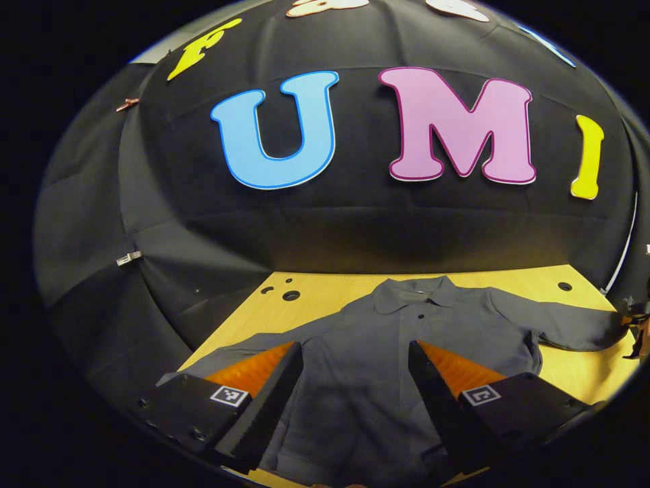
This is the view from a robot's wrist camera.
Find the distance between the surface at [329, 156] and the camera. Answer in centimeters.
44.4 centimeters.
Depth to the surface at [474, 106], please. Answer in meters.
0.283 meters.
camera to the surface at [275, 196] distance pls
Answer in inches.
21.2 inches.
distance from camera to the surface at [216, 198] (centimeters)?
58.4 centimeters.
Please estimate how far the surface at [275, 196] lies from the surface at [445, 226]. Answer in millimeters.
436 millimeters.
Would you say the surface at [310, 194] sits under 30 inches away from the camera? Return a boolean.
True
